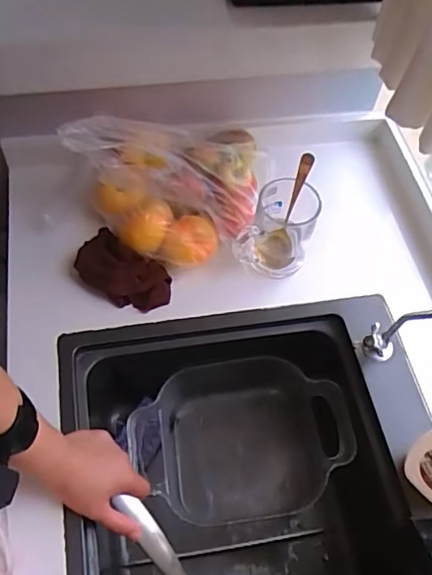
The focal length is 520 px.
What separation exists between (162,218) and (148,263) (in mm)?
64

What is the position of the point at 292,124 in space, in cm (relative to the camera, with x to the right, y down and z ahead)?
(12.3, -26.2, 86.4)

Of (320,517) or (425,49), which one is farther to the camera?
(320,517)

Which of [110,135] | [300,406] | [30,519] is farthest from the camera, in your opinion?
[300,406]

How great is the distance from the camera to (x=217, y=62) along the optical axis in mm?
710

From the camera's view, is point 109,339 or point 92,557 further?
point 109,339

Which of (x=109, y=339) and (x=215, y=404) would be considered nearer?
(x=109, y=339)

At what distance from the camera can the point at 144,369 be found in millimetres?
738

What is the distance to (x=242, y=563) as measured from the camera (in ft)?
2.37

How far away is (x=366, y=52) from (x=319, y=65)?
63mm

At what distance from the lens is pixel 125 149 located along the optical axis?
2.220 ft

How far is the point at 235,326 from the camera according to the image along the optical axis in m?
0.72

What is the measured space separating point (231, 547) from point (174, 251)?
432 millimetres

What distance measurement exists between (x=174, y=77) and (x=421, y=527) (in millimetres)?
618

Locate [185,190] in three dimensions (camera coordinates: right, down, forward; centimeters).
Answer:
(-4.1, -12.8, 70.7)

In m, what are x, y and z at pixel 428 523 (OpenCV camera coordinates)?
(0.219, 0.243, 0.526)

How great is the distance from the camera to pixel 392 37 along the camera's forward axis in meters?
0.63

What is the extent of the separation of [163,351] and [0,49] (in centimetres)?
42.0

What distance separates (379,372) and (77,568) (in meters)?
0.45

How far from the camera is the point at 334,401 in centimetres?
73.4

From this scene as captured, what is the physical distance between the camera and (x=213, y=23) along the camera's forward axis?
2.206ft

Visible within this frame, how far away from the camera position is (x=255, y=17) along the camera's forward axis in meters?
0.68

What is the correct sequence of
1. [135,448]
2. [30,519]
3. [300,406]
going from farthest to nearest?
[300,406], [135,448], [30,519]
